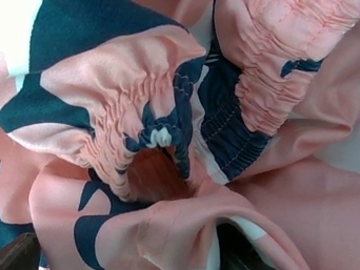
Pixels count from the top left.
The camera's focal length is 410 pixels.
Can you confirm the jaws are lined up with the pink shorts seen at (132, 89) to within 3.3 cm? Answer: No.
